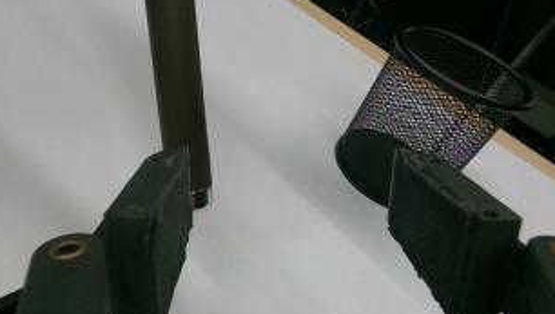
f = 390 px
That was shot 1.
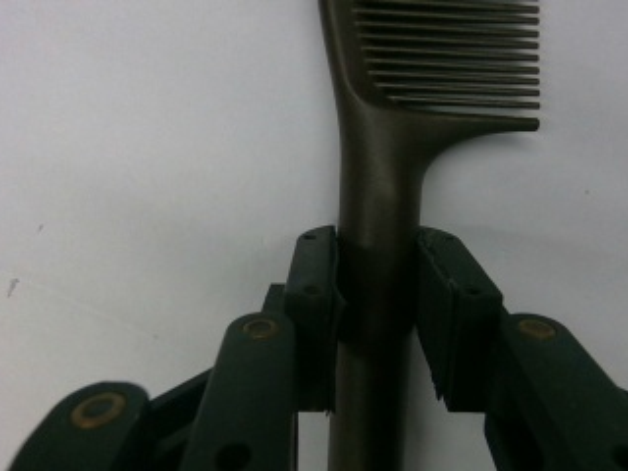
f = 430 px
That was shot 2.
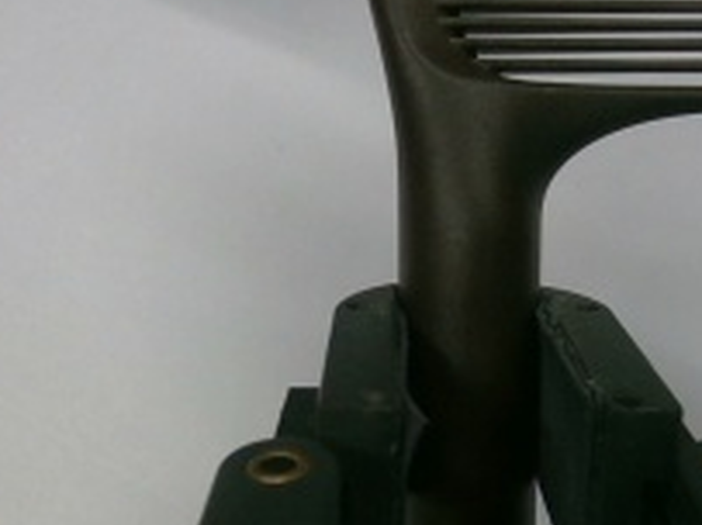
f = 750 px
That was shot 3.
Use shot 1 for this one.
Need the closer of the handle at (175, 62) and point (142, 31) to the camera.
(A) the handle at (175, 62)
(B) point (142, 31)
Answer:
(A) the handle at (175, 62)
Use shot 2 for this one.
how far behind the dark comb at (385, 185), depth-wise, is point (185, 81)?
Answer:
2.5 cm
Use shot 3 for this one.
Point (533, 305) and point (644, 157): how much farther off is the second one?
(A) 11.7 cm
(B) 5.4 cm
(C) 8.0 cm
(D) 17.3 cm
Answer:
(A) 11.7 cm
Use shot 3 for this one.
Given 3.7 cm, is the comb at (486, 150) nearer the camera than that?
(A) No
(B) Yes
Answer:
(A) No
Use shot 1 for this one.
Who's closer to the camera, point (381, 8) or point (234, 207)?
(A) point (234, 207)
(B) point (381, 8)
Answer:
(A) point (234, 207)
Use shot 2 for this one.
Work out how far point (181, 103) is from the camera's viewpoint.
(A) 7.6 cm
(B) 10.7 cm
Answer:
(B) 10.7 cm
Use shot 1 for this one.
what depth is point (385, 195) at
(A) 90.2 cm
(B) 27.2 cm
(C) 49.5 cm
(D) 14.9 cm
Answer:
(B) 27.2 cm
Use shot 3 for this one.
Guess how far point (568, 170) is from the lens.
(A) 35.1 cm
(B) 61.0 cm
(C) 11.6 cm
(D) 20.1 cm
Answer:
(D) 20.1 cm
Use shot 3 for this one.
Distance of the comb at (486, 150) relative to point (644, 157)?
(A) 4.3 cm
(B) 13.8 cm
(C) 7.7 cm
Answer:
(B) 13.8 cm
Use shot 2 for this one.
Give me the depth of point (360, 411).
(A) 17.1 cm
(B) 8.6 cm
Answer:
(B) 8.6 cm
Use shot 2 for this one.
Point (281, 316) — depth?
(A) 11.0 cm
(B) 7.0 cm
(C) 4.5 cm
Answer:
(B) 7.0 cm
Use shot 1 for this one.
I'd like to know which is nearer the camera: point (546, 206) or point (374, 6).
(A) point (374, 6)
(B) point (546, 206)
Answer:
(B) point (546, 206)
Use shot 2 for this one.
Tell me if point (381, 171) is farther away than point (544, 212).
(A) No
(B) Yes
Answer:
(A) No
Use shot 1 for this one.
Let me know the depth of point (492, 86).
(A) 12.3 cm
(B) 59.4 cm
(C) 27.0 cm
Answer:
(C) 27.0 cm
